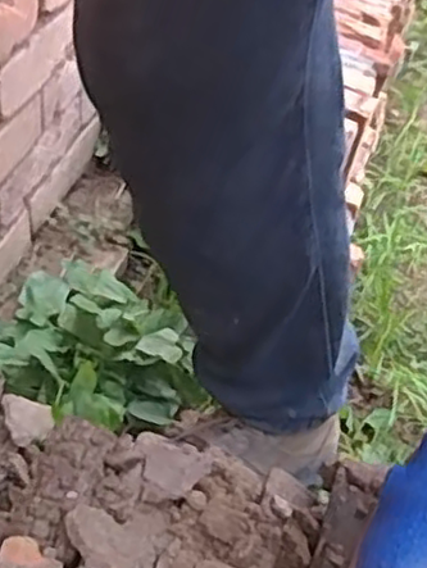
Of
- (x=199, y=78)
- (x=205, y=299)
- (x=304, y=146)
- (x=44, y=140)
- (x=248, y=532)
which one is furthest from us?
(x=44, y=140)

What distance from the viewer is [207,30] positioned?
0.51 metres

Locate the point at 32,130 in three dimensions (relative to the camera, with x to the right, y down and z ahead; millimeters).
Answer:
(-212, -177, 997)

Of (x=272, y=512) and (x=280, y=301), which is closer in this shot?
(x=272, y=512)

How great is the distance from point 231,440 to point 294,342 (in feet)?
0.50

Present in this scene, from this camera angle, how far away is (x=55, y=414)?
80.5 cm

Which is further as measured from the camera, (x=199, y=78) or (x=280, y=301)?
(x=280, y=301)

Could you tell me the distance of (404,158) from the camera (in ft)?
4.51

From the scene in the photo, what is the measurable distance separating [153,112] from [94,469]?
223 millimetres

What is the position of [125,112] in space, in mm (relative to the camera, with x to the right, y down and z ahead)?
(-56, -105, 536)

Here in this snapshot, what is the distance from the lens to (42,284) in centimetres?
95.9

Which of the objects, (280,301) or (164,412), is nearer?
(280,301)

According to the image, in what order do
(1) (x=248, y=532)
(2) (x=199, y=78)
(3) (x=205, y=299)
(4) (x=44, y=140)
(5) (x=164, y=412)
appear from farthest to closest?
(4) (x=44, y=140)
(5) (x=164, y=412)
(3) (x=205, y=299)
(2) (x=199, y=78)
(1) (x=248, y=532)

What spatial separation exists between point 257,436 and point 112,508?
361 millimetres

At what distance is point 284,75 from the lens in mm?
545

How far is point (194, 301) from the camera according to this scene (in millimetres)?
695

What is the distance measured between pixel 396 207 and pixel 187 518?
36.92 inches

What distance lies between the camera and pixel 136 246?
3.578 feet

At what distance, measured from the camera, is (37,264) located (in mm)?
1057

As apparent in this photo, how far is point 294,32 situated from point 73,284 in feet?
1.75

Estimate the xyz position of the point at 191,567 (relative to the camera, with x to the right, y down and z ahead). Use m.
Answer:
(-0.011, 0.138, 0.396)

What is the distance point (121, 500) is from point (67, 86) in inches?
29.36

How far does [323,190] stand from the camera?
633 millimetres
